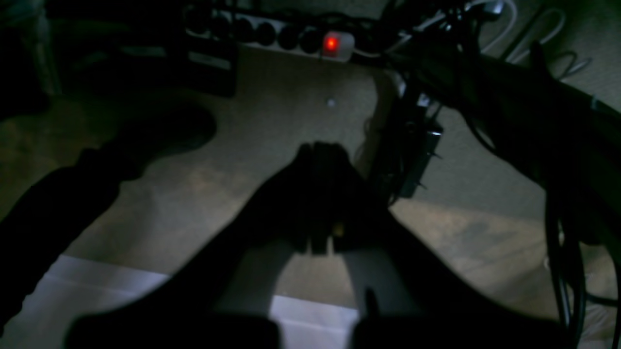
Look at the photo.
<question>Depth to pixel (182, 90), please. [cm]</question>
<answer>61.5 cm, roughly.</answer>
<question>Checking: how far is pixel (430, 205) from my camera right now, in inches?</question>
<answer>Estimated at 29.5 in.</answer>
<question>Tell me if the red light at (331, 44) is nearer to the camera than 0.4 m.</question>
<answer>Nope.</answer>
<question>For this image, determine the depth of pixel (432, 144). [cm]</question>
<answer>59.8 cm, roughly.</answer>
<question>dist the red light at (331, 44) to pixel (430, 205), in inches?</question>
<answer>approx 20.3 in</answer>
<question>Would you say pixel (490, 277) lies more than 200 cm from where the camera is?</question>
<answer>Nope.</answer>
